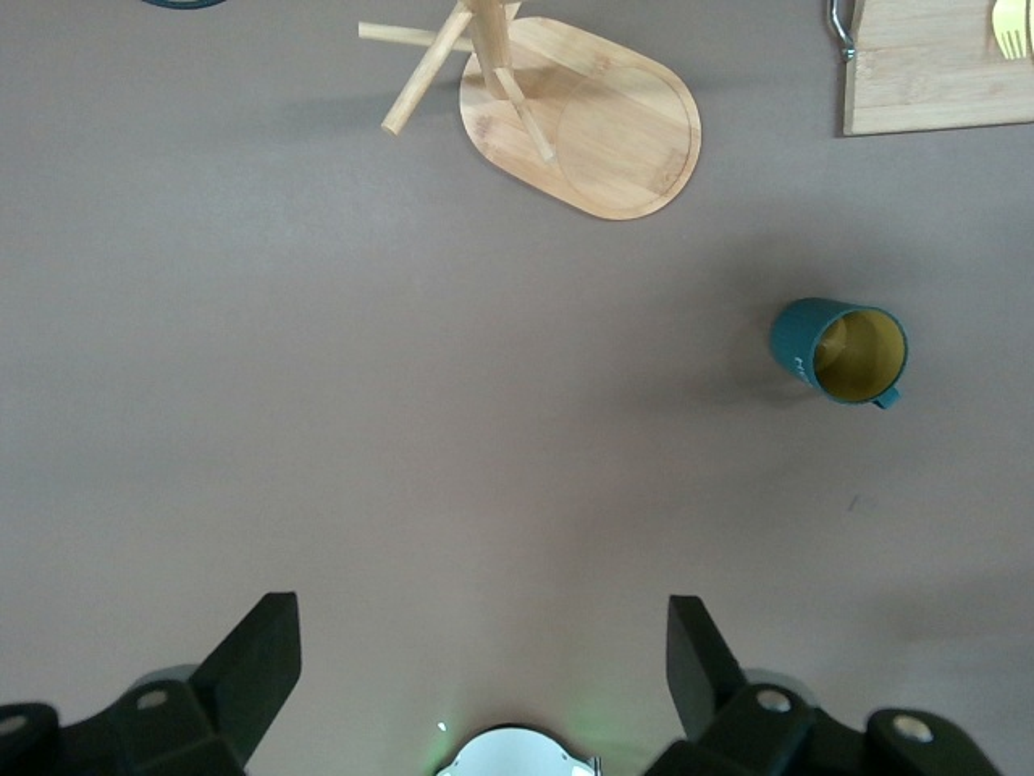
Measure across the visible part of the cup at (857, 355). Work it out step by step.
Physical size ≈ 11.4 cm
Endpoints: (771, 339), (906, 364)
Apparent size = √((906 − 771)² + (364 − 339)²) = 137 px
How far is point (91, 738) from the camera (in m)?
0.102
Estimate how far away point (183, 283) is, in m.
0.598
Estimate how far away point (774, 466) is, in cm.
63.7
